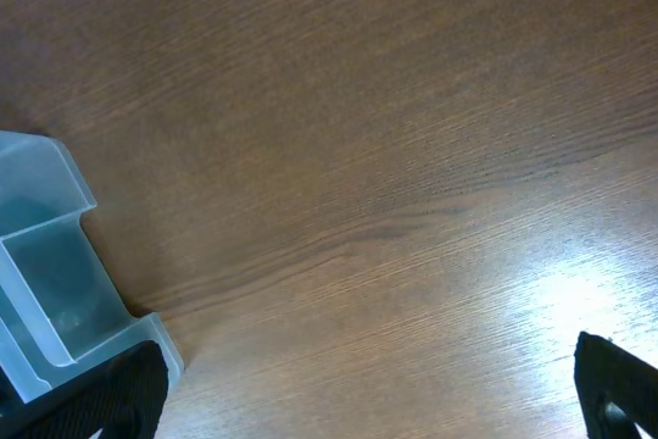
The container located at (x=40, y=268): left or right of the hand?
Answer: left
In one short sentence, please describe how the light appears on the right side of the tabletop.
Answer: A bright, glaring reflection appears on the right side of the tabletop.
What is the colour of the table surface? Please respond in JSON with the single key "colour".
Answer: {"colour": "brown"}
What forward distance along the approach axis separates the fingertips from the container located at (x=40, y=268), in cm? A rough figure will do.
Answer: 16 cm
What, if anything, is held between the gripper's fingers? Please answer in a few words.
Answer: Nothing.
